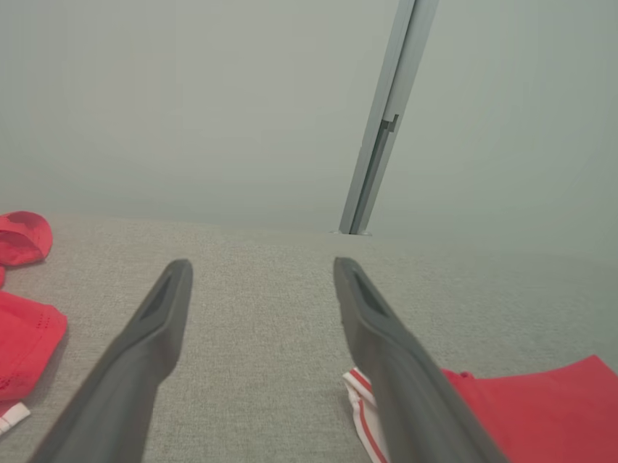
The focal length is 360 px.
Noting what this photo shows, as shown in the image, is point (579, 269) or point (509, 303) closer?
point (509, 303)

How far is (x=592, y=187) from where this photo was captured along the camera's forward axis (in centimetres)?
89.4

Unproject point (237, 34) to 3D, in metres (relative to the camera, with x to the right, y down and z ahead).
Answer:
(-0.120, -0.333, 0.596)

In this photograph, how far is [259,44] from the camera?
0.61 metres

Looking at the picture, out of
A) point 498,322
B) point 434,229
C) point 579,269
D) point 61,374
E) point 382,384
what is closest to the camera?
point 382,384

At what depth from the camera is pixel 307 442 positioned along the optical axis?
20.1cm

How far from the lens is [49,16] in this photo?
0.51 meters

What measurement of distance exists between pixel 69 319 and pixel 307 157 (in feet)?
1.80

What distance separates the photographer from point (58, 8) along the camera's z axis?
0.51 m

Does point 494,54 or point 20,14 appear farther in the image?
point 494,54

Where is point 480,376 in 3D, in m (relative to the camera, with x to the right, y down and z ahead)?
(0.129, 0.110, 0.277)

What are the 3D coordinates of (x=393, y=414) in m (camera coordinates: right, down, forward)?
(0.017, 0.037, 0.071)

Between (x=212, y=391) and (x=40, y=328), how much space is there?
12.0 centimetres

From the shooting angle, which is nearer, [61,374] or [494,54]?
[61,374]

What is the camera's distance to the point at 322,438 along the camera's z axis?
0.20 metres

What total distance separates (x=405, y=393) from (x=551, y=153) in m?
0.94

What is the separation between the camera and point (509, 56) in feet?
2.40

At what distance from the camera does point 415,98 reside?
73.5cm

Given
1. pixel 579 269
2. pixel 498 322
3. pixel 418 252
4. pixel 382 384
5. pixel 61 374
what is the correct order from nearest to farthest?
pixel 382 384 < pixel 61 374 < pixel 498 322 < pixel 418 252 < pixel 579 269

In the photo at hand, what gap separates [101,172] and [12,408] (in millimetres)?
552

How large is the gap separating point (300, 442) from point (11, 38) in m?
0.70

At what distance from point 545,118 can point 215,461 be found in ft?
2.96

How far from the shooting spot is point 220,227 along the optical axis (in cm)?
43.7
